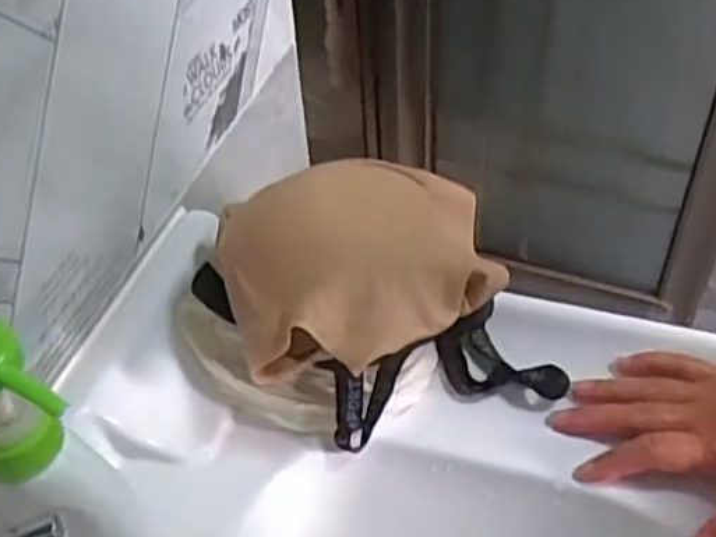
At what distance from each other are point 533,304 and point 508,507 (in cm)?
13.4

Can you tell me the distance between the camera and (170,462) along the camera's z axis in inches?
20.27

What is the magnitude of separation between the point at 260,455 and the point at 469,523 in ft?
0.461

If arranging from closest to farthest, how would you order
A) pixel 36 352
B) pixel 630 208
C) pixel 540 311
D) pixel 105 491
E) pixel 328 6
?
1. pixel 105 491
2. pixel 36 352
3. pixel 540 311
4. pixel 630 208
5. pixel 328 6

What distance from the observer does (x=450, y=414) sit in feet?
1.747

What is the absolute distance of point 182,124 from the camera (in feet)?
1.956

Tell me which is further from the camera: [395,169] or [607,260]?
[607,260]

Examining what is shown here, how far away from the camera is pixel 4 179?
1.434 feet

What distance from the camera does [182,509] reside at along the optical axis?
0.512 m

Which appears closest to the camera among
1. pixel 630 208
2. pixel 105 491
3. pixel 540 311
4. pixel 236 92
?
pixel 105 491

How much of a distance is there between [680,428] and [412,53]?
3.642 feet

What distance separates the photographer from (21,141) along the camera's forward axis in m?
0.445

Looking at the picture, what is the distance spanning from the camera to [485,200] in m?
1.555

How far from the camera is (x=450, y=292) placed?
18.76 inches

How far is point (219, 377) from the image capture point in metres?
0.542

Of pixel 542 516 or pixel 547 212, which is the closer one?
pixel 542 516

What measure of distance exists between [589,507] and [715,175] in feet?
3.385

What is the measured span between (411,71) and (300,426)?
111.1 cm

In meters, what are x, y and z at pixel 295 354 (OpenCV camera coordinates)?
(-0.036, 0.050, 0.479)

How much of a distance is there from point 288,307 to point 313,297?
0.055ft

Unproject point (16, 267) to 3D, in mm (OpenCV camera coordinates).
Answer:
(-182, 0, 449)

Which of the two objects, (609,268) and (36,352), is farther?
(609,268)

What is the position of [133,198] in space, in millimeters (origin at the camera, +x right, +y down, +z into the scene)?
(-148, -46, 557)
